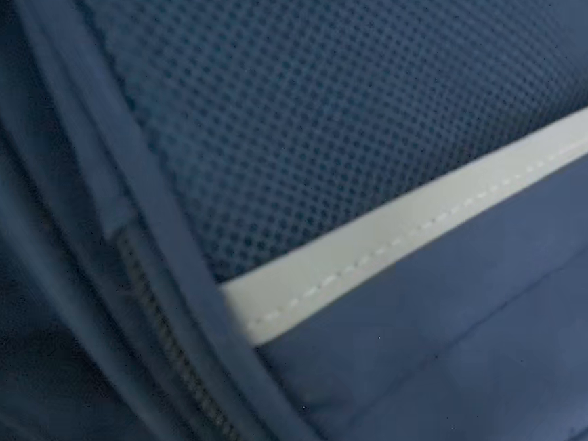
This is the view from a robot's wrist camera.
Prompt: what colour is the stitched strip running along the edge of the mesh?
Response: The stitched strip is a pale grey or off-white.

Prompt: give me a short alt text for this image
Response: Blurry close-up of a blue fabric item with mesh, a pale stitched band and a zipper.

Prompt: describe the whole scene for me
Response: The view is filled by a close-up of dark blue fabric, probably part of a bag. A mesh panel sits at the top, bordered below by a light stitched band, with smooth fabric under it. A dark zipper runs along the lower left, and the picture is a bit blurry.

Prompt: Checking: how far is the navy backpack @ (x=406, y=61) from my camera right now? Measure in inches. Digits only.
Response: 3.0

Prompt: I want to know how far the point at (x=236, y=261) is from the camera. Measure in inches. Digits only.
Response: 2.6

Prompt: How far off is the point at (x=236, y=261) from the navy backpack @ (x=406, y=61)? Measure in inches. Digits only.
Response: 1.7

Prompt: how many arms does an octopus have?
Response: Eight arms

